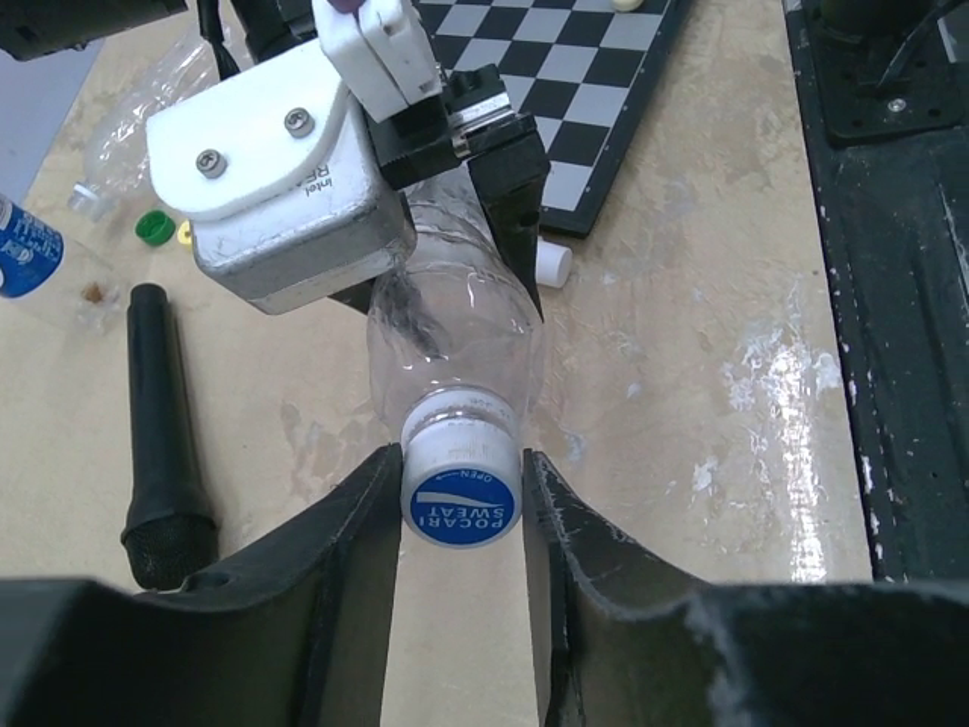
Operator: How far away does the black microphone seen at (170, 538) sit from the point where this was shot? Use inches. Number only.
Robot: 13.0
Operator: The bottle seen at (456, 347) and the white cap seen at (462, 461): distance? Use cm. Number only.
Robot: 3.8
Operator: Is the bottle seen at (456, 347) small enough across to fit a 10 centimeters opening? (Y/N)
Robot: Y
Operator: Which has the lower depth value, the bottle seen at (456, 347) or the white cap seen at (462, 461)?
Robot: white cap
